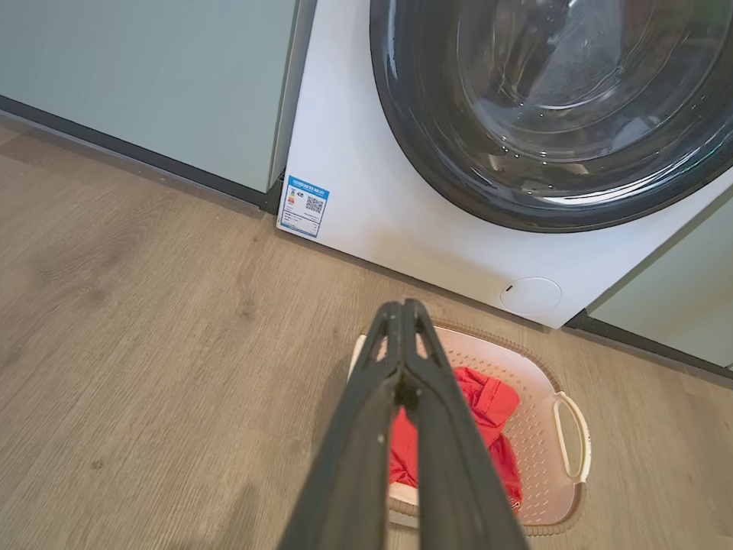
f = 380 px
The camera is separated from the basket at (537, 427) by 0.497 meters.
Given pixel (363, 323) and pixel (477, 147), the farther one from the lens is pixel (363, 323).
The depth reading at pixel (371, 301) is 0.695 meters.
